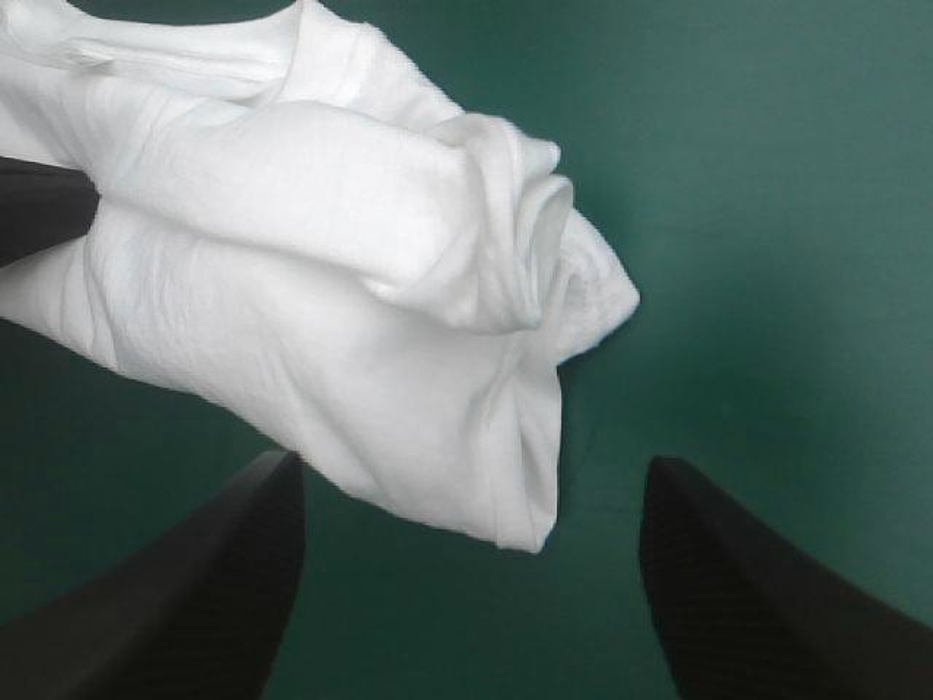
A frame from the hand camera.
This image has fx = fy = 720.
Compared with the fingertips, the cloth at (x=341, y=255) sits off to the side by three centimetres to the left.
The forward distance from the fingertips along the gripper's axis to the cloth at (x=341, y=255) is six centimetres.
